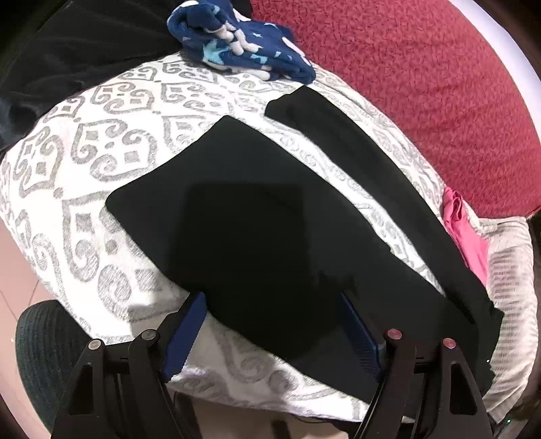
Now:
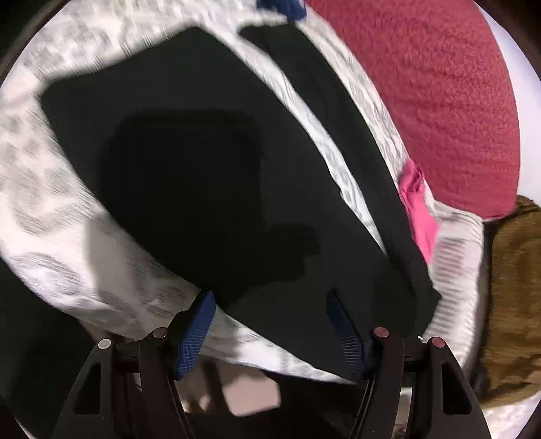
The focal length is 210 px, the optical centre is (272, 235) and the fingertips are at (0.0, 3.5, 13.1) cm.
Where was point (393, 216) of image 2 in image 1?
[443, 252]
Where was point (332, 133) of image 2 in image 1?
[370, 189]
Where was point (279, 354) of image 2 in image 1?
[351, 403]
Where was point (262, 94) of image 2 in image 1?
[291, 164]
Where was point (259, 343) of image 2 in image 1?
[333, 396]
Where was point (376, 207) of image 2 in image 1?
[426, 250]
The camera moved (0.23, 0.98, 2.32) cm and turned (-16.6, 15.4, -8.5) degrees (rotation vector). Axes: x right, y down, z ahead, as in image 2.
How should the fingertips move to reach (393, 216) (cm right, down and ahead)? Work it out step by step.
Match in image 1: (443, 252)
Lens distortion: too large to triangulate
Depth ≈ 28.3 cm
Right of the camera ≈ 18.5 cm
Down from the camera ≈ -2.9 cm
From the fingertips = (right, down, depth) - fingertips = (18.5, -2.9, 28.3) - (0.0, 3.5, 13.1) = (18.5, -6.4, 15.2) cm
Is that point where the fingertips would close? no
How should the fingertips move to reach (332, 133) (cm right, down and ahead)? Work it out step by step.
Match in image 1: (370, 189)
Lens distortion: too large to triangulate
Depth ≈ 22.6 cm
Right of the camera ≈ 7.3 cm
Down from the camera ≈ -12.4 cm
From the fingertips = (right, down, depth) - fingertips = (7.3, -12.4, 22.6) - (0.0, 3.5, 13.1) = (7.3, -15.9, 9.5) cm
Is that point where the fingertips would close? no
